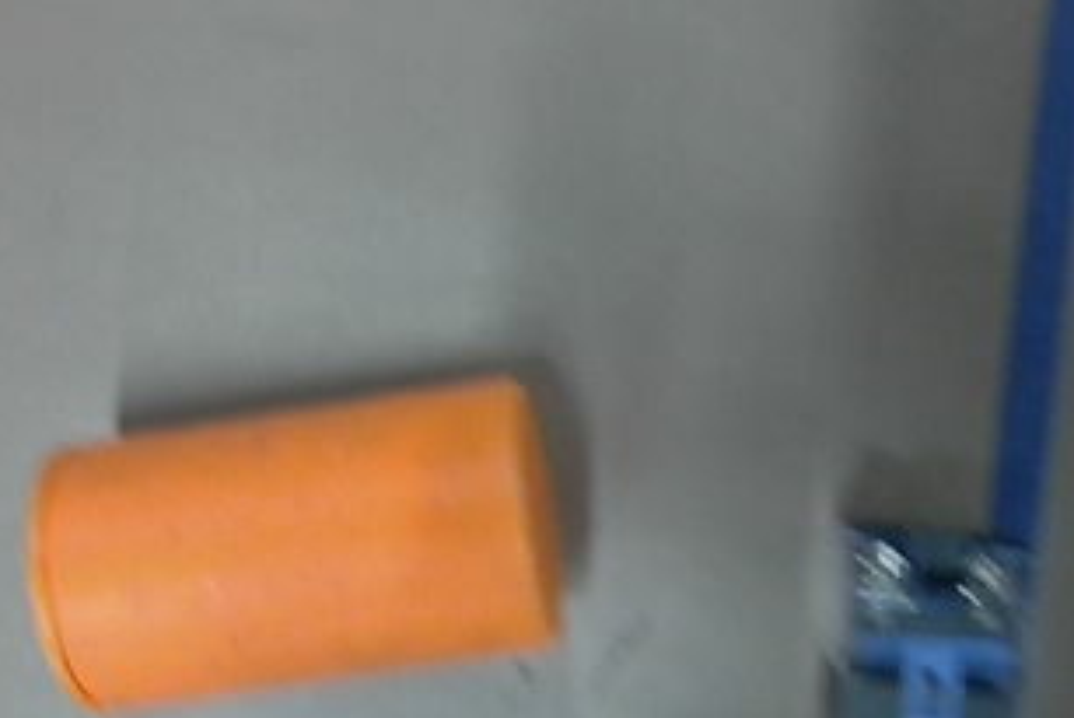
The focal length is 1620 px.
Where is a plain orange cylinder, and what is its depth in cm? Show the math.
Position in the image: (376, 534)
Opposite edges: (270, 416), (312, 679)
Apparent span = √((312 - 270)² + (679 - 416)²) = 266 px
True span ≈ 4.4 cm
Depth = focal length · true span / apparent span = 1620 · 4.4 / 266 = 26.8 cm
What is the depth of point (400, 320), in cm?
29.9
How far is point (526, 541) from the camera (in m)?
0.258
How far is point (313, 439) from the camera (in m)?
0.266
